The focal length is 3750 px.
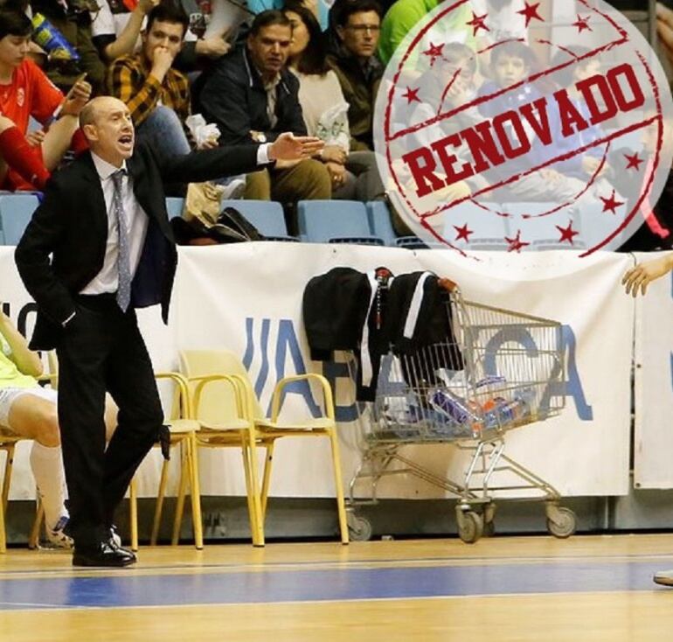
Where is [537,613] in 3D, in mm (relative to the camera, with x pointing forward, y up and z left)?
(10258, -800, -551)

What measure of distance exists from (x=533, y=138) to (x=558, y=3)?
3062 millimetres

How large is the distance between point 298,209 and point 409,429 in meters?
2.47

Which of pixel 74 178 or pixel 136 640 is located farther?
pixel 74 178

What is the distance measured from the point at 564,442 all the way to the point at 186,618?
10.0 meters

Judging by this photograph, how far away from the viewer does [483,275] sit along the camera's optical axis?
772 inches

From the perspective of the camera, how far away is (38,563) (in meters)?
15.0

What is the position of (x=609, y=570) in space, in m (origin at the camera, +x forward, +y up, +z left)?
(13.93, -0.93, -1.01)

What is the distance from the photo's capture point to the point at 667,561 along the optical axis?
49.8ft

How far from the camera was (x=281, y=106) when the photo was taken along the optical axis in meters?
22.1

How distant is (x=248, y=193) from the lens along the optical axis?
21.0 m

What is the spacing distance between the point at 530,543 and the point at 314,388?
1529 millimetres

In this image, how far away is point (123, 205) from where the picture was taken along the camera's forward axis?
15078 millimetres

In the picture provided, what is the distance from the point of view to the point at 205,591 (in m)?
11.9

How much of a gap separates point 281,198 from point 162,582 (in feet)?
29.2

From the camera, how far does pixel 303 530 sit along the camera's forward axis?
62.3 ft

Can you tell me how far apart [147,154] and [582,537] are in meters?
4.86

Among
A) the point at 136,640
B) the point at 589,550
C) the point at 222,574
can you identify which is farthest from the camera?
the point at 589,550

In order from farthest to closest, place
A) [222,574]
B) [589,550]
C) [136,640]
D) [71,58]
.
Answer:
[71,58]
[589,550]
[222,574]
[136,640]

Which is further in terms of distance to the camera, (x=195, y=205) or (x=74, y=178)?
(x=195, y=205)

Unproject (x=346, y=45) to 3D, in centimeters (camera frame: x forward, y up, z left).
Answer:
(2419, 178, -6)

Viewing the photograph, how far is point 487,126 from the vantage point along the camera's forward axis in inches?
926

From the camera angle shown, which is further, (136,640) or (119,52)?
(119,52)
